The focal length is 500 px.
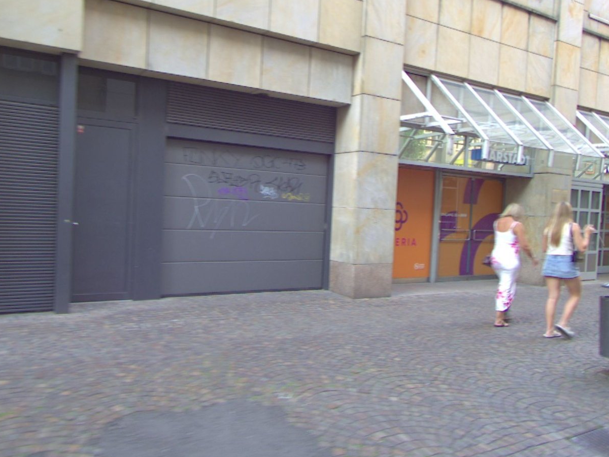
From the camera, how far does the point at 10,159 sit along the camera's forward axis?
5.62 metres

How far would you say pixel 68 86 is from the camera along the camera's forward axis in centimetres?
585

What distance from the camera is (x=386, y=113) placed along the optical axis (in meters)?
8.60

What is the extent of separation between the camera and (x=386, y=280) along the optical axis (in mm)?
10256

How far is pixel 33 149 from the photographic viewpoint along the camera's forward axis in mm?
5735

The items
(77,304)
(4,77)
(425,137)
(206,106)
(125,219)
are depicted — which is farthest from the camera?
(425,137)

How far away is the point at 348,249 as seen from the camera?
27.6ft

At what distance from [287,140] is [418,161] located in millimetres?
2766

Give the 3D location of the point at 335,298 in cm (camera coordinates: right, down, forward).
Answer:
(48, 107, 806)

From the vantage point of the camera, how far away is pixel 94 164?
6.53m

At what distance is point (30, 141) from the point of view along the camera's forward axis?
18.8ft

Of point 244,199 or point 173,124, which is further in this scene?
point 244,199

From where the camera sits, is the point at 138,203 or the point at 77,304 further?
the point at 138,203

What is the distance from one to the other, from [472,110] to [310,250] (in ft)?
14.2

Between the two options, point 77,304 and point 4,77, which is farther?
point 77,304

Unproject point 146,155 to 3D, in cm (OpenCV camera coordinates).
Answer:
(-224, -101, 692)

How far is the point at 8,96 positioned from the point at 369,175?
5.45 metres

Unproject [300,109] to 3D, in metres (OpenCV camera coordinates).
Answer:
(-0.08, -1.90, 8.34)

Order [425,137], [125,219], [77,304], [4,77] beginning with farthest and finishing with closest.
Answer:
[425,137] → [125,219] → [77,304] → [4,77]

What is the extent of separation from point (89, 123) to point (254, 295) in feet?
11.3

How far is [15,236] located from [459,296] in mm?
7137

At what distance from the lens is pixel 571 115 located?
12263 millimetres

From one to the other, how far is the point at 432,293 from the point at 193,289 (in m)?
4.25
